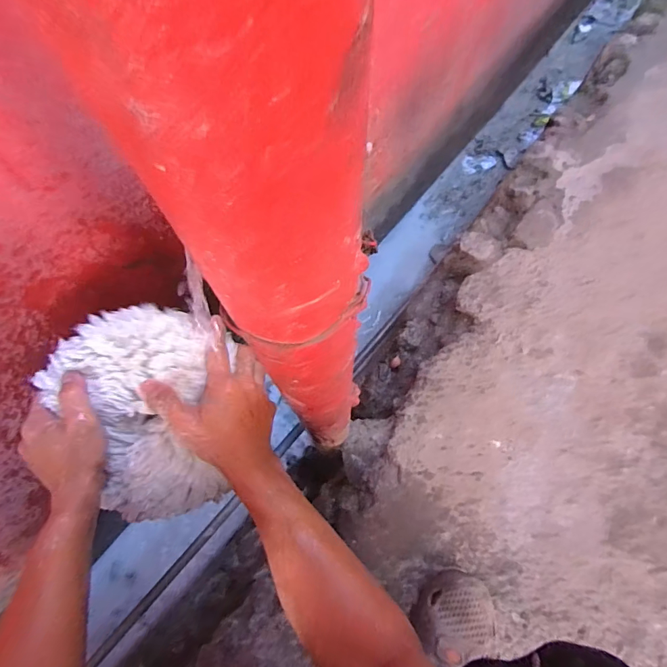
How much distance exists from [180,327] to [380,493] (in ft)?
1.439

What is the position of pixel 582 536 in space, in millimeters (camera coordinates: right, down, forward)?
(381, 310, 654)

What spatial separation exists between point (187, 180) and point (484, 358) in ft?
2.389

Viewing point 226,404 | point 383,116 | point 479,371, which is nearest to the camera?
point 226,404

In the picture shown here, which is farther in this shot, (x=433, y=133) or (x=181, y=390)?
(x=433, y=133)

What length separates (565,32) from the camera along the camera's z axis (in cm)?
162.3

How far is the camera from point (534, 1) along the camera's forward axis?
116.0cm

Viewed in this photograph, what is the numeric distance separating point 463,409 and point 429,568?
0.253m

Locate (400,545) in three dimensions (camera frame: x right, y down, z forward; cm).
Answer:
(10.4, 33.2, 66.9)

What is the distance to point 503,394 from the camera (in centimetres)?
74.1

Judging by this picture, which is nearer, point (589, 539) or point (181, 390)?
point (181, 390)

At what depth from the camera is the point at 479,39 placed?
1016 mm

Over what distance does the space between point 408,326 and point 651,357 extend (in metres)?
0.426

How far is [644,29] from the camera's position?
108.0cm

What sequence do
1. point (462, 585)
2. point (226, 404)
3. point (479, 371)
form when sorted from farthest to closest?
1. point (479, 371)
2. point (462, 585)
3. point (226, 404)

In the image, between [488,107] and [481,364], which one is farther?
[488,107]

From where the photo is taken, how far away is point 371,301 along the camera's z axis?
4.173ft

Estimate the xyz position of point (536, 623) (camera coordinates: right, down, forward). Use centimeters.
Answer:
(30.0, 42.8, 63.3)

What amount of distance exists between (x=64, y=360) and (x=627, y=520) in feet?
2.633

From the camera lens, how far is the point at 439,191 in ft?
4.601

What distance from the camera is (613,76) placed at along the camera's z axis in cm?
102.9

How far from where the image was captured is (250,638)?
675 millimetres

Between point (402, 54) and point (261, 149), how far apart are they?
2.774 ft
